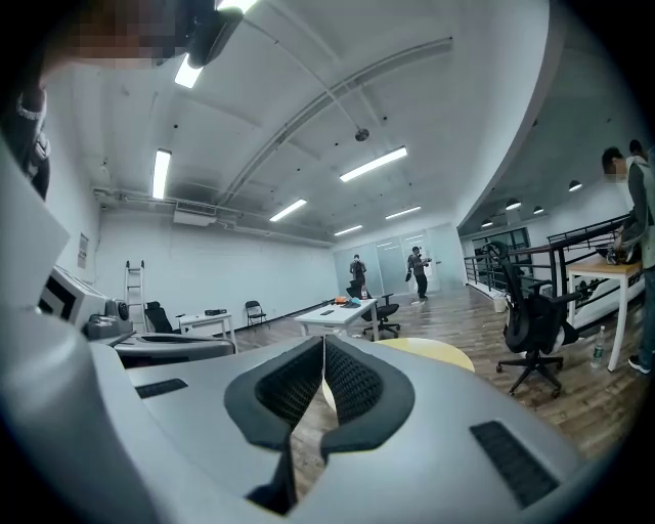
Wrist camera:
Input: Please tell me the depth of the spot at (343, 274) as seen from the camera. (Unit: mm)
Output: approximately 7189 mm
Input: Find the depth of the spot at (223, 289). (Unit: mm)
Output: approximately 3712 mm
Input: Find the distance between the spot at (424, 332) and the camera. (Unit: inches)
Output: approximately 85.5 in
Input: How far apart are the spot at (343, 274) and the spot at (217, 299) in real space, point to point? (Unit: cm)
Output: approximately 519.5 cm
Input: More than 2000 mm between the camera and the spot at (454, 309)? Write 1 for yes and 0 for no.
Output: 1
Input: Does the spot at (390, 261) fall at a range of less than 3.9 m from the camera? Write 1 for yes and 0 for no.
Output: 0
